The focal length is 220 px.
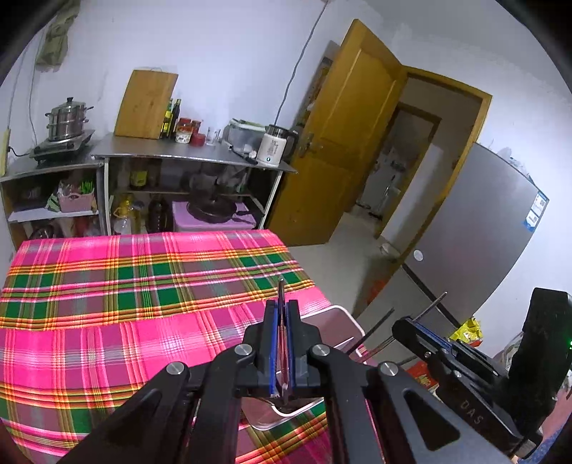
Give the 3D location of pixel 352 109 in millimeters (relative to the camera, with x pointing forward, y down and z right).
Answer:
(1307, -1021, 503)

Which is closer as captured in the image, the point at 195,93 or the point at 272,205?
the point at 195,93

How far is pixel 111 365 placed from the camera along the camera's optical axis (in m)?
0.21

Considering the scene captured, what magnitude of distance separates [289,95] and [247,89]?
343 mm

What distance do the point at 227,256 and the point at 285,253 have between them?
0.540ft

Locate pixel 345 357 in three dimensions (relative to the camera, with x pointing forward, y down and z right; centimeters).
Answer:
(7.3, 4.0, 2.3)

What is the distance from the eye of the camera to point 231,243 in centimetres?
55.9

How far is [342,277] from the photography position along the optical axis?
6.246 ft

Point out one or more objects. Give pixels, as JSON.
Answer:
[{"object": "thin reddish chopstick", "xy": [281, 296]}]

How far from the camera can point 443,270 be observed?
86.9cm

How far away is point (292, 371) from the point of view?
0.07 meters

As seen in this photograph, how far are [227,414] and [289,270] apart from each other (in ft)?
1.64

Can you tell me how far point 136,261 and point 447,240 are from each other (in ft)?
3.91

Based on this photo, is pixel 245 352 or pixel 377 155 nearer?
pixel 245 352

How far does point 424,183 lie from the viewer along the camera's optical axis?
2.32 meters

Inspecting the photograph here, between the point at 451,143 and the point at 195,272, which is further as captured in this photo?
the point at 451,143

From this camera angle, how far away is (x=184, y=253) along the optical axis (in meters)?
0.46

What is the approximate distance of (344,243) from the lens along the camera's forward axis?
8.053 feet
